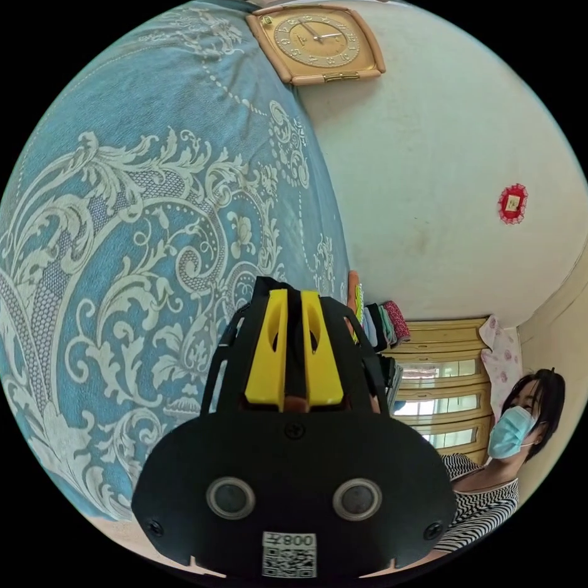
Tell me how far it is between the point at 420,204 and the point at 365,312. Use inches. No need to be exact. Don't use digits.
thirty-eight inches
From the point at 294,174, how far is the point at 223,149 in inches? No need to be exact. Don't use digits.
ten inches
If you measured from the camera, would the point at 142,289 or the point at 365,312 be closer?
the point at 142,289
Camera distance of the point at 319,271 in inches? No need to be exact. Don't use digits.
twenty-one inches
How much distance lies between the point at 319,271 and the point at 142,289, point to point in inches? No need to be exact. Don't use digits.
eighteen inches
